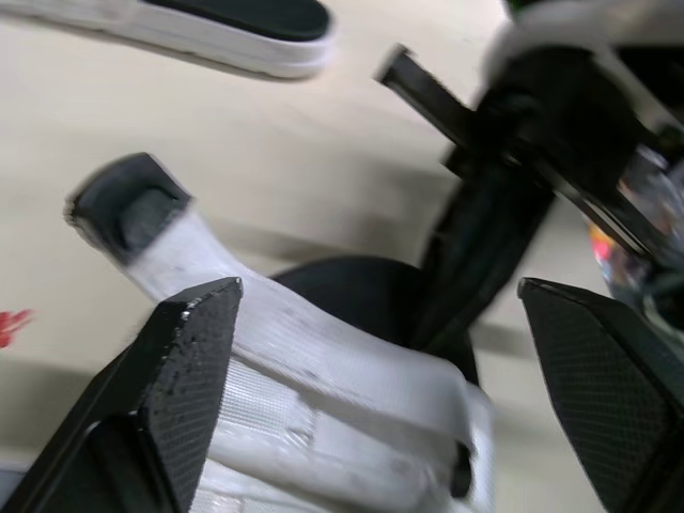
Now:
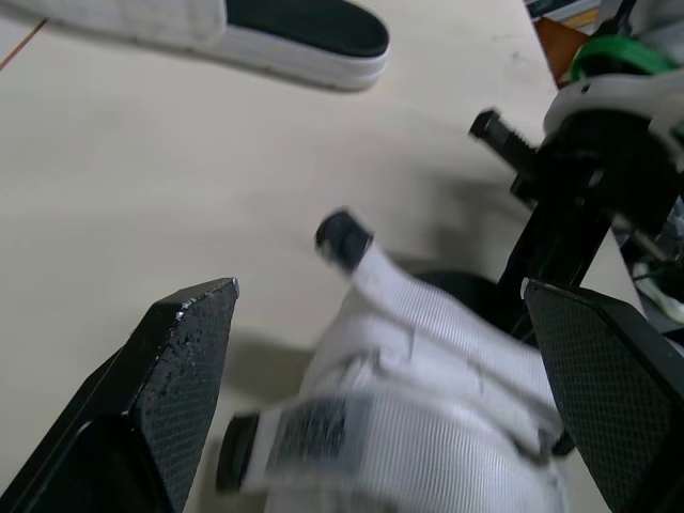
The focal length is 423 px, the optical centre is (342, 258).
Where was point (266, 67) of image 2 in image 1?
[188, 51]
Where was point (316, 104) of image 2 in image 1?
[243, 89]
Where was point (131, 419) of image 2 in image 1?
on the gripper
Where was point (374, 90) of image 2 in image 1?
[315, 80]
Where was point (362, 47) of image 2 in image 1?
[296, 29]
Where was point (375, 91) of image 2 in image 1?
[316, 81]
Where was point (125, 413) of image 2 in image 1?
on the gripper
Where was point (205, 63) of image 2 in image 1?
[119, 45]
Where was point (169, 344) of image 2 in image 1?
on the gripper
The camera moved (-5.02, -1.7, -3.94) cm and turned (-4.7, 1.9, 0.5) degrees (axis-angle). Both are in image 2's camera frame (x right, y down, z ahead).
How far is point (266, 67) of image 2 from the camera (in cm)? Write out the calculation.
In image 1: (188, 51)
Lens distortion: small
Corrected for the turn = (188, 51) rotated by (4.7, -1.9, -0.5) degrees = (162, 4)
Shift in x = 162 - 266 = -104 px
Pixels from centre = 162 - 342 = -180 px
Depth = (focal length * move right - pixels from centre * move ahead) / shift = (423 * (-5.02) - (-180) * (-3.94)) / (-104) = (-2123.46 - 709.2) / (-104) = -2832.66 / (-104) = 27.2 cm
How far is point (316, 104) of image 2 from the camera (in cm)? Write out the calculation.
In image 1: (243, 89)
Lens distortion: small
Corrected for the turn = (243, 89) rotated by (4.7, -1.9, -0.5) degrees = (222, 47)
Shift in x = 222 - 316 = -94 px
Pixels from centre = 222 - 342 = -120 px
Depth = (focal length * move right - pixels from centre * move ahead) / shift = (423 * (-5.02) - (-120) * (-3.94)) / (-94) = (-2123.46 - 472.8) / (-94) = -2596.26 / (-94) = 27.6 cm
